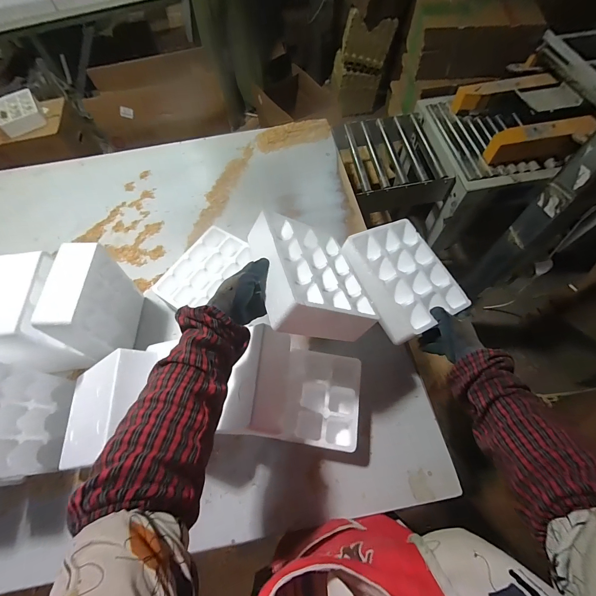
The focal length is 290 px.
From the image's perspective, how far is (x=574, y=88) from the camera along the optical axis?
104.6 centimetres

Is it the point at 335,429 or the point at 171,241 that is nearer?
the point at 335,429

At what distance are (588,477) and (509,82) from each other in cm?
143.0

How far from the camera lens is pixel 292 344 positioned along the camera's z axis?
28.10 inches

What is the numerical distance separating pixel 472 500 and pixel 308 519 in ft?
2.727

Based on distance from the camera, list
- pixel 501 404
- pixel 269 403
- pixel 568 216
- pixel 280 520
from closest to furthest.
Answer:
pixel 501 404 → pixel 269 403 → pixel 280 520 → pixel 568 216

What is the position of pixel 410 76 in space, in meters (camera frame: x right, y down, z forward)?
(0.514, -1.017, 1.345)

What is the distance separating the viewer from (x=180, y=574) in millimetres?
236

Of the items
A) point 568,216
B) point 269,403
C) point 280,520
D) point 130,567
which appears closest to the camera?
point 130,567

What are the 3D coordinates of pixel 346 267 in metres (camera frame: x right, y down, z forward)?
(0.098, -0.060, 0.590)

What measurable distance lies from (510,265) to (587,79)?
720 mm

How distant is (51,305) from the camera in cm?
52.3

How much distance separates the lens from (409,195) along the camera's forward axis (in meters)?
1.339

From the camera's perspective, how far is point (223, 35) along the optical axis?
6.327ft

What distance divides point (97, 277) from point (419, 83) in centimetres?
147.2

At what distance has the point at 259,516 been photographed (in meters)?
0.572

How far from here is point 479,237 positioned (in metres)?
1.225

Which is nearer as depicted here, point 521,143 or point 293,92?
point 521,143

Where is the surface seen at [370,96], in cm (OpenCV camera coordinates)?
(55.7, -154.3, 225.0)

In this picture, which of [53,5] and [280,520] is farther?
[53,5]

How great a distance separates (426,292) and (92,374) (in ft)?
2.340

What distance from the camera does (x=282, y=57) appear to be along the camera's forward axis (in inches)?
88.93

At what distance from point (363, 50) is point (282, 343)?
2360 mm
